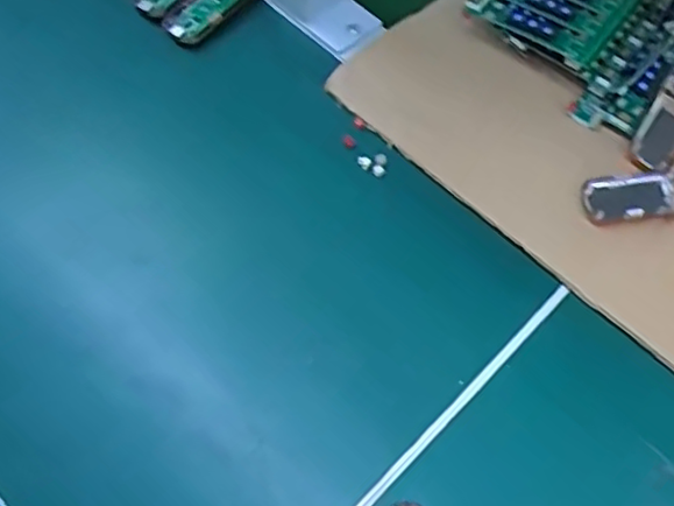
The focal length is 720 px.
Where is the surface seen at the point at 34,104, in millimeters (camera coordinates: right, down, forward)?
(-270, -133, 675)

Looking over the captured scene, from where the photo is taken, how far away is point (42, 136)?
72.0 centimetres

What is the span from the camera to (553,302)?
0.38 m

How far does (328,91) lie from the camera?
0.45m

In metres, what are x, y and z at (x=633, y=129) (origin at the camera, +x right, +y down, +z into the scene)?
(0.180, -0.074, 0.419)

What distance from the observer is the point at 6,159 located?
0.71 metres

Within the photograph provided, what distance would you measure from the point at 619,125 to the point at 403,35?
0.15 metres

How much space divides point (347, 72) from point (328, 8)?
59mm

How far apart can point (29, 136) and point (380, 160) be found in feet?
1.44

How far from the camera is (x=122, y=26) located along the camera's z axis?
0.51 metres

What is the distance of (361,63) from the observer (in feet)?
1.47

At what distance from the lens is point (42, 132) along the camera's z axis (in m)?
0.72

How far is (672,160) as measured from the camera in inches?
16.13

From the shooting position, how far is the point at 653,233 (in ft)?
1.30

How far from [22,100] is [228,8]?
30.6cm

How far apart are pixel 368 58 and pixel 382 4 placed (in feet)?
0.28

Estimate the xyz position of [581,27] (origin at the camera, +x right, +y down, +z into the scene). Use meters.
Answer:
(0.150, -0.138, 0.426)
